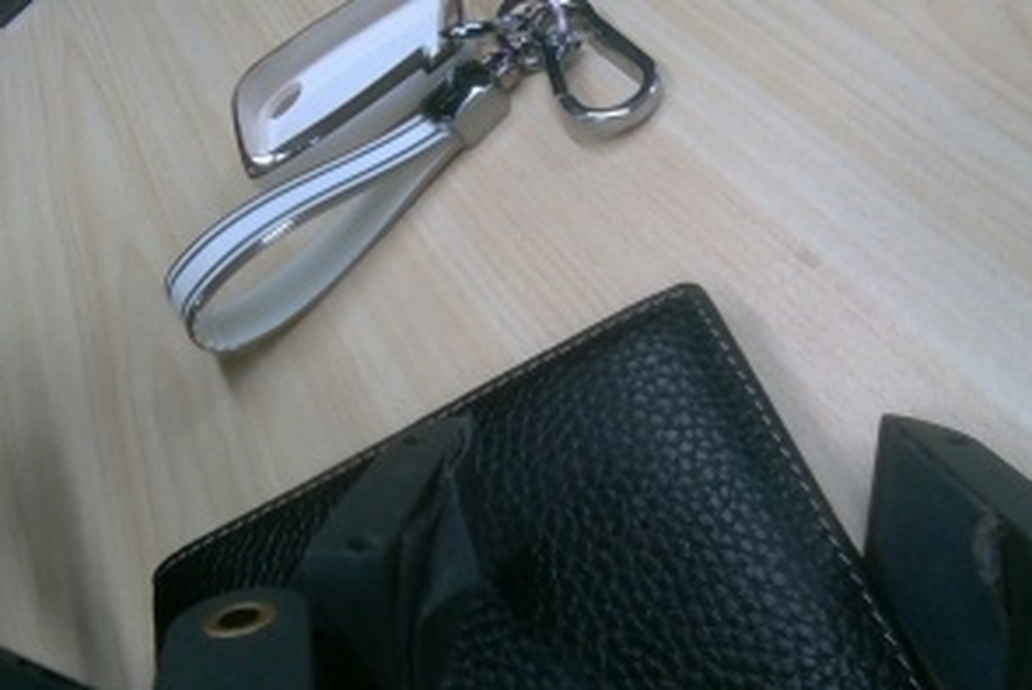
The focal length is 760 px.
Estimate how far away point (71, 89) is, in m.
0.266
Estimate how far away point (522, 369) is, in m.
0.127
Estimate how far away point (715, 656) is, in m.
0.098
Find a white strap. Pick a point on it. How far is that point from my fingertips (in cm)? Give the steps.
Where the fingertips would meet: pixel (664, 464), depth ≈ 11.2 cm
White strap: pixel (372, 183), depth ≈ 16.8 cm
Ahead = object depth - fingertip depth = 16.8 - 11.2 = 5.6 cm
Right of the fingertips ≈ -6.0 cm
Down from the fingertips ≈ -5.9 cm
Distance = √(ahead² + right² + down²) = √(5.6² + (-6.0)² + (-5.9)²) = 10.1 cm
